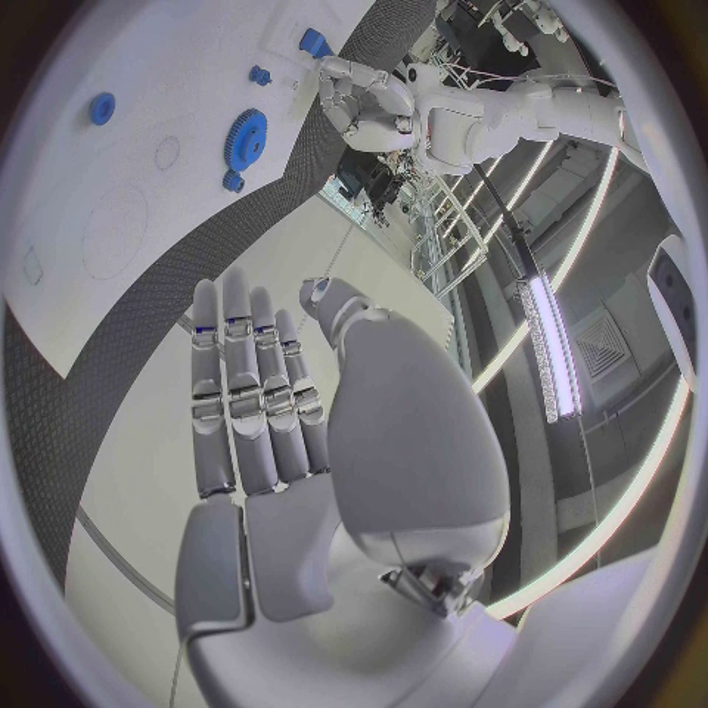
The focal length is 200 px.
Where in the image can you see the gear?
(247, 137)

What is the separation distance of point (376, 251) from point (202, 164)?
54.30 inches

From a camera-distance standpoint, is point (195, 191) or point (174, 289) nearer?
point (195, 191)

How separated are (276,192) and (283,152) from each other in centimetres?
8.3

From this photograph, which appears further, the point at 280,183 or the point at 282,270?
the point at 282,270

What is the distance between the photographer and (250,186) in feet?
0.726

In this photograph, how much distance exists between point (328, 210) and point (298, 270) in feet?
1.448

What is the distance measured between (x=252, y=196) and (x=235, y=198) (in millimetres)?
51

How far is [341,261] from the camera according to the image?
127.2cm

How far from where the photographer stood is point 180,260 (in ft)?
0.554

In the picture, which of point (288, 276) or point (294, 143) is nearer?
point (294, 143)

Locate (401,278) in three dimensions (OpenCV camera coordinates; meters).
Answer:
(0.415, -0.455, 1.451)

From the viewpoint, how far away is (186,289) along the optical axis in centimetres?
21.0

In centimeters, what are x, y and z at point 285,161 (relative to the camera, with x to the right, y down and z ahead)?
(-10.5, -25.6, 26.3)

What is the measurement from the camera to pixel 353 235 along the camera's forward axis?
1.315m

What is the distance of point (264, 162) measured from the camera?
0.214 meters

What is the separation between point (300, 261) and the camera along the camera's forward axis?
3.835ft

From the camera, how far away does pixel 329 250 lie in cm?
124.6
